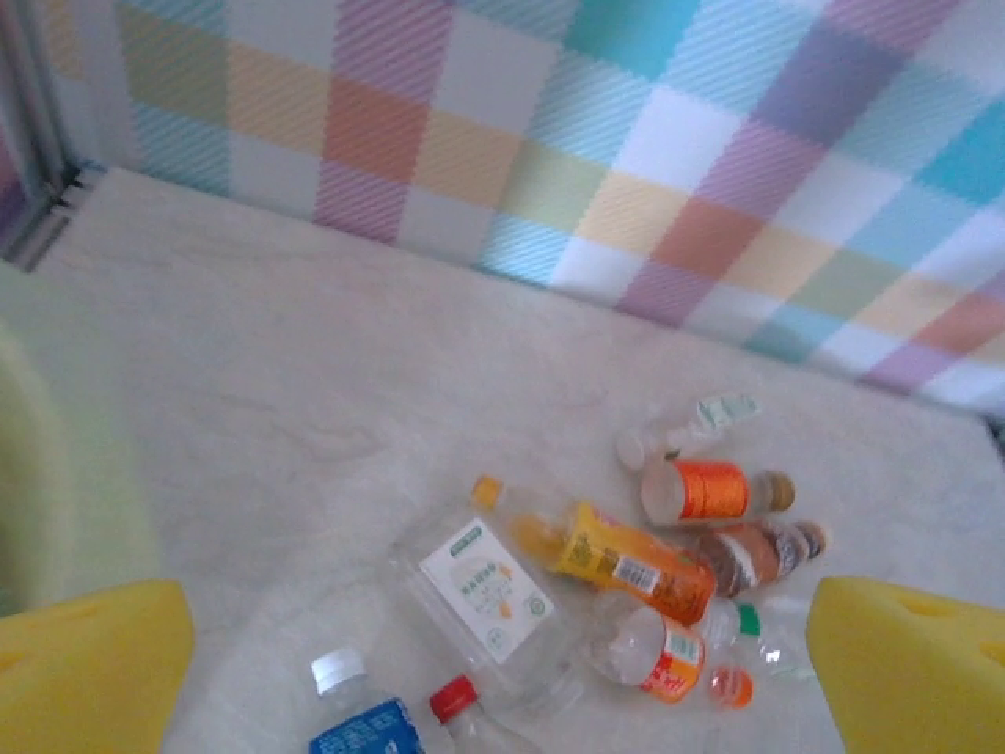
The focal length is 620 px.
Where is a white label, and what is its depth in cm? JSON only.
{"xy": [476, 574], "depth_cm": 44.0}
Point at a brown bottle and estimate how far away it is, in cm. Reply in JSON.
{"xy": [756, 553], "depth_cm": 51.2}
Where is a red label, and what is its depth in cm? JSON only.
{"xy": [716, 494], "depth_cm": 53.9}
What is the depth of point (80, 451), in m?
0.174
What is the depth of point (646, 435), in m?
0.572
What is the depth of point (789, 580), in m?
0.584
